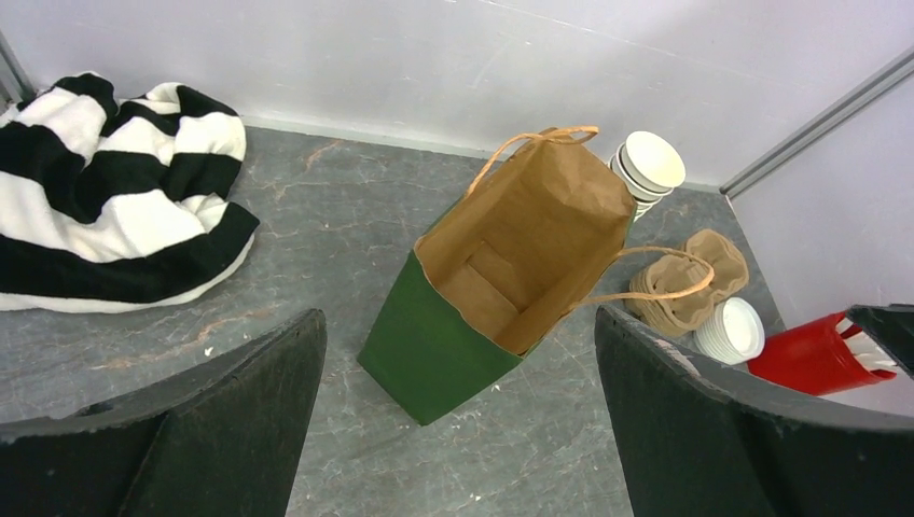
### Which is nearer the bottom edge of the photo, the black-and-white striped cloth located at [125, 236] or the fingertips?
The fingertips.

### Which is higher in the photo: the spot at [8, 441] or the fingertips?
The fingertips.

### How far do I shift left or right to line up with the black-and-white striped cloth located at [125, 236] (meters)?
0.316 m left.

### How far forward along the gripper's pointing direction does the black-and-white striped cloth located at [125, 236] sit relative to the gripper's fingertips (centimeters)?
21.6 cm.

